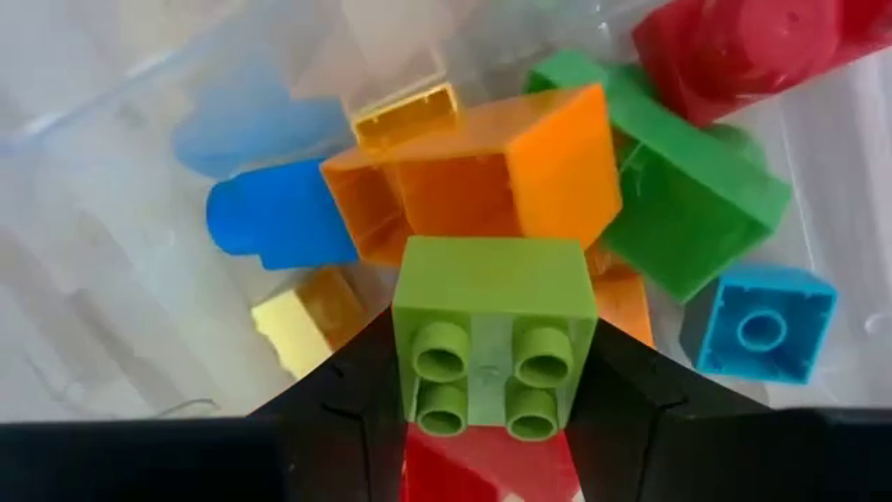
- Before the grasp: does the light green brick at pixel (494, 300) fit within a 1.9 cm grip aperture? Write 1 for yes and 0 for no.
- 0
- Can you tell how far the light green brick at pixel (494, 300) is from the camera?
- About 7.5 cm.
